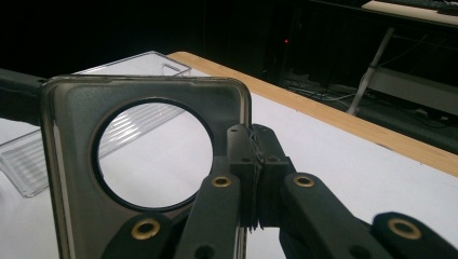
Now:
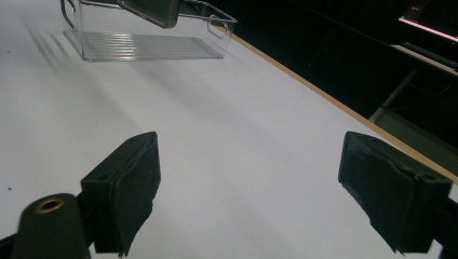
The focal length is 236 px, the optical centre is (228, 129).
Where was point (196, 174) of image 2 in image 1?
out of view
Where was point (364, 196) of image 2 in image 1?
on the gripper
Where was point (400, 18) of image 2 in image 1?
out of view
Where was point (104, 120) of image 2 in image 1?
out of view
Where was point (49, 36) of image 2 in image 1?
out of view
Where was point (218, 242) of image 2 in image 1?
out of view
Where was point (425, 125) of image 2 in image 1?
[418, 71]
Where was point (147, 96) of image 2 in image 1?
hidden
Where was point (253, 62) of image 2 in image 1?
hidden
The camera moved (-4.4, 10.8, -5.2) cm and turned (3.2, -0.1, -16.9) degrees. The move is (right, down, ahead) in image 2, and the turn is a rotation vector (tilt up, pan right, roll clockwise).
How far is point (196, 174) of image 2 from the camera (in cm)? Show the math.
Same point in image 1: out of view, so can't triangulate
Depth ≈ 21.4 cm
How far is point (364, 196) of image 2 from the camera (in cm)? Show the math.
Same point in image 1: it moves with the camera, so can't triangulate
Depth ≈ 8.4 cm
